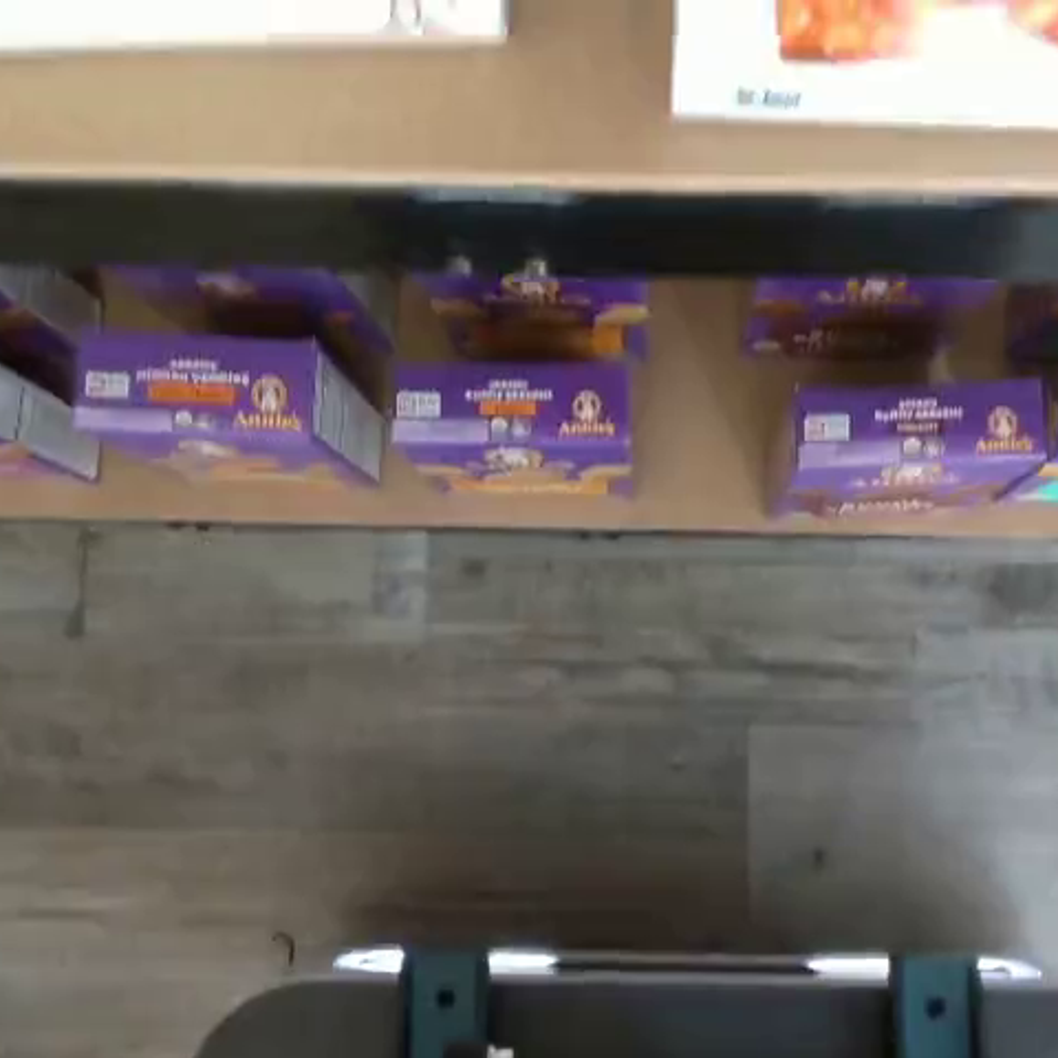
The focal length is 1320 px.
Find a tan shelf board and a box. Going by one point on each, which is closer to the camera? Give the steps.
Tan shelf board: pixel (563, 109), depth ≈ 30.2 cm
Box: pixel (483, 428), depth ≈ 75.7 cm
Compare the depths: 30.2 < 75.7
Closer: tan shelf board
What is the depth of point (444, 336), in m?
0.935
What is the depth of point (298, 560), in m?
1.016
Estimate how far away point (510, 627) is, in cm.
100.5
